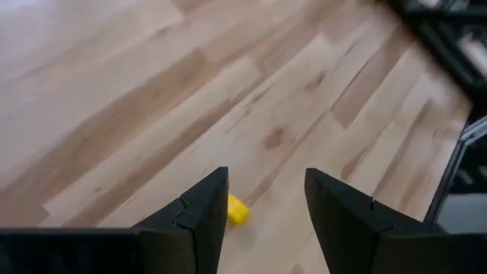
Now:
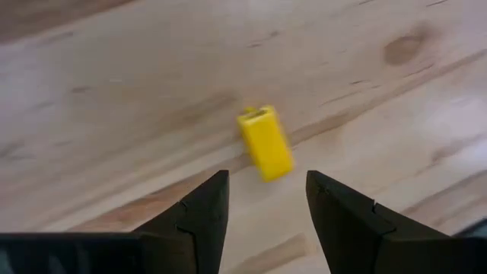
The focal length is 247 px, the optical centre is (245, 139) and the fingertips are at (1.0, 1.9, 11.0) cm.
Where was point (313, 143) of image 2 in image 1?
[260, 202]
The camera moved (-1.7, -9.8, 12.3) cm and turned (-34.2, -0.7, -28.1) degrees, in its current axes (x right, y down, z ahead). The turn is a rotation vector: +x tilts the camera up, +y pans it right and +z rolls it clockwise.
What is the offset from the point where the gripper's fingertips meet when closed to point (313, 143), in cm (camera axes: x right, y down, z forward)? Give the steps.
Same point in image 1: (260, 202)
Lens distortion: small
Corrected for the turn = (260, 202) rotated by (34.2, 0.7, 28.1) degrees = (268, 56)
Shift in y = 56 - 143 = -87 px
Pixels from centre = 56 - 139 = -83 px
Depth = (focal length * move down - pixels from centre * move ahead) / shift = (247 * (-9.8) - (-83) * 12.3) / (-87) = (-2420.6 - (-1020.9)) / (-87) = -1399.7 / (-87) = 16.1 cm
Right of the camera = (x - centre x) * depth / focal length = (313 - 245) * 16.1 / 247 = 4.4 cm
Down from the camera = (y - centre y) * depth / focal length = (143 - 139) * 16.1 / 247 = 0.3 cm
Offset = (right, down, depth) - fingertips = (4.4, 0.3, 16.1) - (1.0, 1.9, 11.0) = (3.4, -1.6, 5.1) cm
If I closed now, would that point be between the fingertips? no
